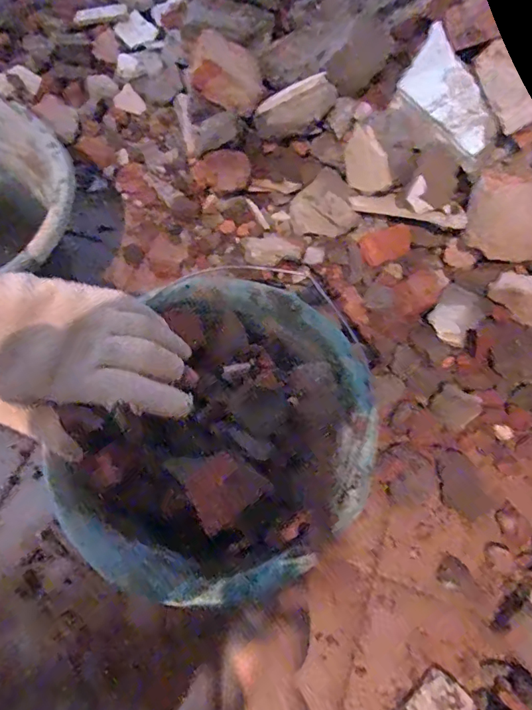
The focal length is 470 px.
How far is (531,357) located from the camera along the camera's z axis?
0.532 metres

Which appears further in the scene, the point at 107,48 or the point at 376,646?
the point at 107,48

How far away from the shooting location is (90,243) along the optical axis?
2.119ft

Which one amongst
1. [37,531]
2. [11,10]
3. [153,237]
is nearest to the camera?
[37,531]

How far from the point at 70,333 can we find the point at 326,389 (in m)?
0.211

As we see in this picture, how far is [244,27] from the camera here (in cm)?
62.8

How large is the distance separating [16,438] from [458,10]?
2.210 feet

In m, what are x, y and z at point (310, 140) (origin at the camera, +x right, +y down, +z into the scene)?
(0.057, -0.278, 0.611)

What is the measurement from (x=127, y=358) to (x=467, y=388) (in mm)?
405

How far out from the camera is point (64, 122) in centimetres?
65.7

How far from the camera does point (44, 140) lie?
507 mm

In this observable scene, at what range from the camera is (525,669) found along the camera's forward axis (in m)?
0.447

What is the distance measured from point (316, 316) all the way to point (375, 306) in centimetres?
16.8

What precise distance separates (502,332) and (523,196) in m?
0.146

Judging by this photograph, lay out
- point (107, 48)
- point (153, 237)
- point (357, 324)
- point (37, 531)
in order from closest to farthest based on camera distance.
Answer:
point (37, 531) → point (357, 324) → point (153, 237) → point (107, 48)

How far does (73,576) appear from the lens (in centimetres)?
49.7

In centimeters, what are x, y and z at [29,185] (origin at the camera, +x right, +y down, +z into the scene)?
(-29.0, -20.8, 57.8)

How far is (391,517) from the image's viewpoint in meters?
0.514

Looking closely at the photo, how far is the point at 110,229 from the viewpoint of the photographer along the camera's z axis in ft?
2.140

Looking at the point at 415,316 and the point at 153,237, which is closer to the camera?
the point at 415,316

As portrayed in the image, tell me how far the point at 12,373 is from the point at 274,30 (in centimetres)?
58.4

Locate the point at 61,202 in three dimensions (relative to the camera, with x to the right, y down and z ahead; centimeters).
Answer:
(-20.6, -15.4, 47.5)

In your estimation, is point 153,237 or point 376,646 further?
point 153,237
